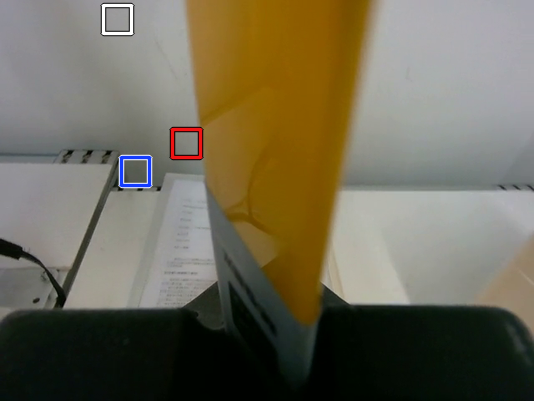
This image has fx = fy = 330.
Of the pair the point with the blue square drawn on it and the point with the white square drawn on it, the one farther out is the point with the blue square drawn on it.
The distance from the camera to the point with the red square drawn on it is 22 in.
